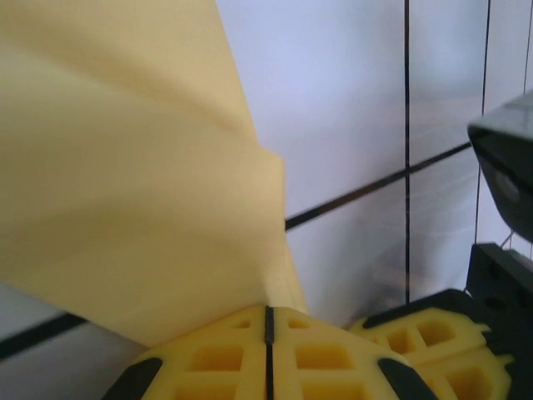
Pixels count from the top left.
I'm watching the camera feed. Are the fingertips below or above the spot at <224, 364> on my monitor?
above
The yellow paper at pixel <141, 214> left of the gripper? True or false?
true
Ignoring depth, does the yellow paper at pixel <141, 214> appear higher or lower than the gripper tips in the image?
higher
